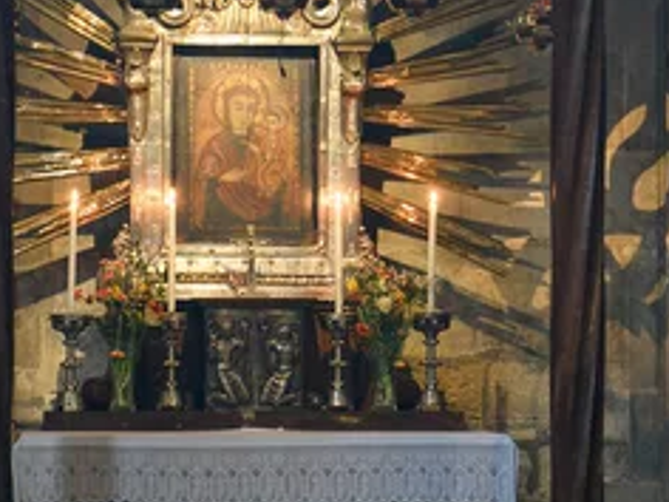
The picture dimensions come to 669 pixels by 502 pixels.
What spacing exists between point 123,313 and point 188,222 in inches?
42.9

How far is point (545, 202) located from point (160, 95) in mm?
2171

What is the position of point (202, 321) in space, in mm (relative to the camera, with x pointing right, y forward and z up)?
(-657, 13045, -353)

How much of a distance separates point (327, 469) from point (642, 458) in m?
2.51

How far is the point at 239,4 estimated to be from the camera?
13401 millimetres

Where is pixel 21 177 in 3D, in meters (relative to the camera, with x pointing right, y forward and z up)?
(-1.64, 13.70, 0.39)

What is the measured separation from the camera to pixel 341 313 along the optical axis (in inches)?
492

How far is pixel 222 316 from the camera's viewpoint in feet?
42.6

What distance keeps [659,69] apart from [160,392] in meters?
3.17

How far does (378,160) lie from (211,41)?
110 cm

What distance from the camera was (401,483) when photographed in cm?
1167

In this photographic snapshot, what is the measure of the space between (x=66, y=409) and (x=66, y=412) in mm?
118

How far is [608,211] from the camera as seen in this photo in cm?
1374

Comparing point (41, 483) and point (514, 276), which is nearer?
point (41, 483)

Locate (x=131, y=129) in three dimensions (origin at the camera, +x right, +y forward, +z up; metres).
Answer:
(-1.03, 13.37, 0.62)

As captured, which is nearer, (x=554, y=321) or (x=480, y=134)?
(x=554, y=321)

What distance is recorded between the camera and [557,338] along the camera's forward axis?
11660mm

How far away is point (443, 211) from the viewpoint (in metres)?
13.9

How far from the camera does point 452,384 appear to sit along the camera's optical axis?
45.4 ft

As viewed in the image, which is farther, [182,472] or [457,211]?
[457,211]

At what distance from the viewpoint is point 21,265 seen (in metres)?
13.8
